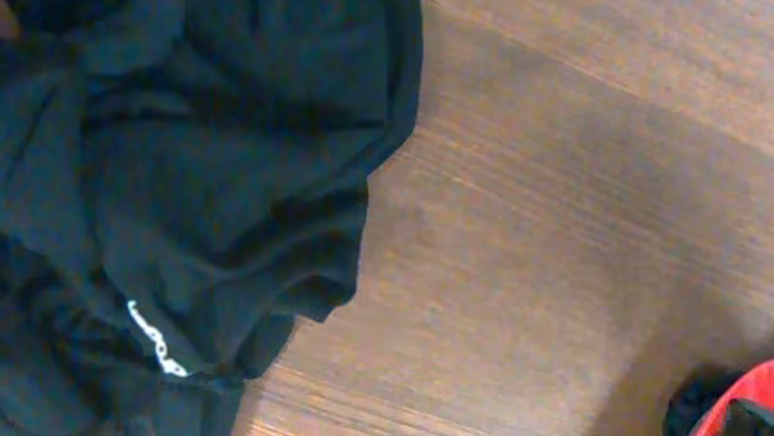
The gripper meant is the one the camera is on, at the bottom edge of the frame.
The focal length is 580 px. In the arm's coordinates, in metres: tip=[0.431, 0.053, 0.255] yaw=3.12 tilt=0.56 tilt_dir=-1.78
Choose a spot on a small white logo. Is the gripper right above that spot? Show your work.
Small white logo: at (175, 369)
Spot straight below the gripper: (389, 320)
Offset right in the picture: about -0.109 m
Offset up in the picture: about -0.021 m
Picture right, in the arm's axes = (cos(yaw), sin(yaw)) = (cos(3.12), sin(3.12)) = (-1.000, 0.022)
Picture up, in the arm's axes = (-sin(yaw), cos(yaw)) = (-0.022, -1.000)
Move = offset right * picture right + offset up * picture up = -0.109 * (-1.000, 0.022) + (-0.021) * (-0.022, -1.000) = (0.109, 0.019) m
Target = tip + move = (0.431, 0.053) + (0.109, 0.019) = (0.540, 0.072) m
Distance to move = sqrt(0.109^2 + 0.019^2) = 0.111 m
Lined up (within 0.02 m)? 0.111 >= 0.02, so no
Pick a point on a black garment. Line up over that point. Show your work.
Black garment: at (130, 153)
Spot straight below the gripper: (389, 320)
Offset right in the picture: about -0.121 m
Offset up in the picture: about 0.080 m
Picture right, in the arm's axes = (cos(yaw), sin(yaw)) = (cos(3.12), sin(3.12)) = (-1.000, 0.022)
Picture up, in the arm's axes = (-sin(yaw), cos(yaw)) = (-0.022, -1.000)
Move = offset right * picture right + offset up * picture up = -0.121 * (-1.000, 0.022) + 0.080 * (-0.022, -1.000) = (0.119, -0.083) m
Target = tip + move = (0.431, 0.053) + (0.119, -0.083) = (0.550, -0.030) m
Distance to move = sqrt(0.119^2 + (-0.083)^2) = 0.145 m
Lined up already (within 0.02 m)? 0.145 >= 0.02, so no
